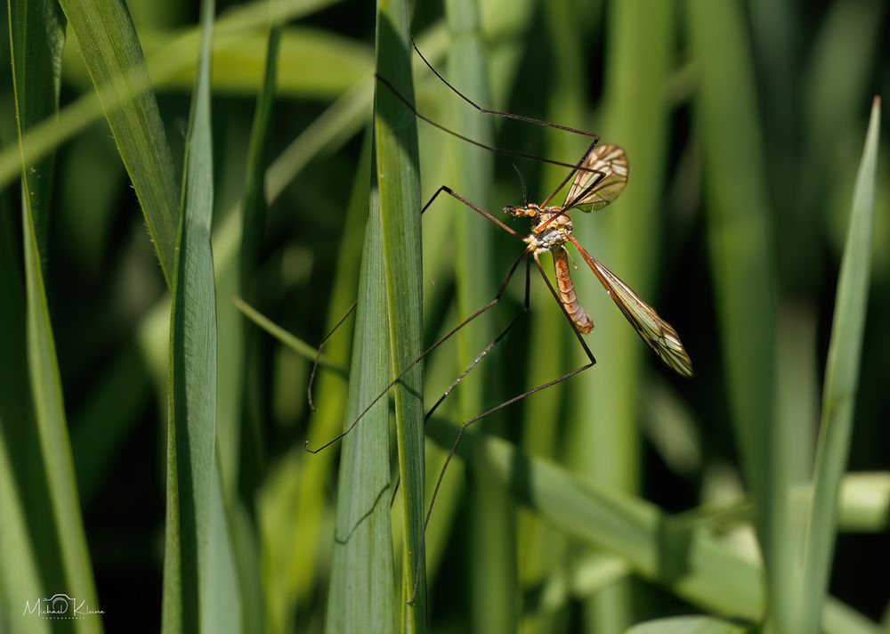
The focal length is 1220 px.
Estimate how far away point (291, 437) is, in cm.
18.8
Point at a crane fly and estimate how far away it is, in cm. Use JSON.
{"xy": [540, 239], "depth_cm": 15.6}
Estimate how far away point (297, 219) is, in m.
0.200
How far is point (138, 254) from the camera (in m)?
0.204
